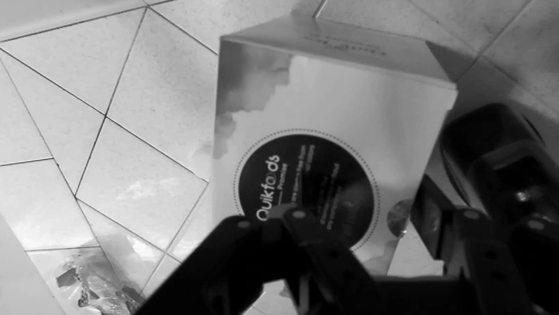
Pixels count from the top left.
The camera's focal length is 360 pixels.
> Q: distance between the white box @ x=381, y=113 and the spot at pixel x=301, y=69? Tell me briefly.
Straight line: 35 mm.
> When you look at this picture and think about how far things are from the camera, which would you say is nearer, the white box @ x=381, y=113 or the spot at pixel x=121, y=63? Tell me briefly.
the white box @ x=381, y=113
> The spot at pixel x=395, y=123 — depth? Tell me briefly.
About 137 mm from the camera.
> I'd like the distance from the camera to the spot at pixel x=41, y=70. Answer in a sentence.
The depth is 322 mm.
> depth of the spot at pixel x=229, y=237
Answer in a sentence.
Its depth is about 111 mm.
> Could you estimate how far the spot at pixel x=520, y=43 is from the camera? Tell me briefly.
Approximately 233 mm.
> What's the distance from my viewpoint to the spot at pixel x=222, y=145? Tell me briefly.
Looks like 158 mm.
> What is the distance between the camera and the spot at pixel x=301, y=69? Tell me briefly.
Somewhere near 137 mm.
